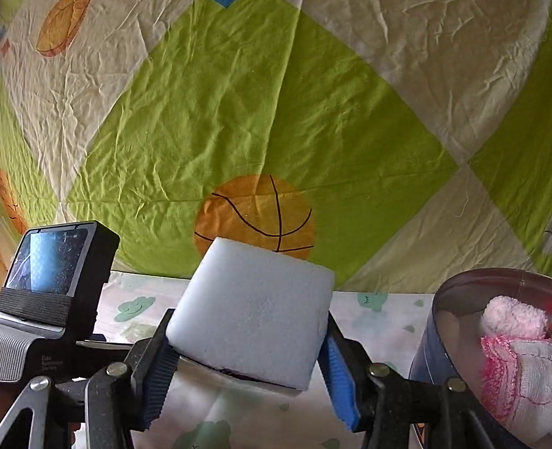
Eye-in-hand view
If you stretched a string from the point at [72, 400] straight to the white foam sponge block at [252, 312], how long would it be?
71 mm
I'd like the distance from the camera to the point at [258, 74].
261 mm
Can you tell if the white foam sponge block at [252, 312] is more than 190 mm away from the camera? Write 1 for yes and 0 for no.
0
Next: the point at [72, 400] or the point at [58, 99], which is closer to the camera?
the point at [72, 400]
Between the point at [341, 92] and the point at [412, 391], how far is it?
265 mm
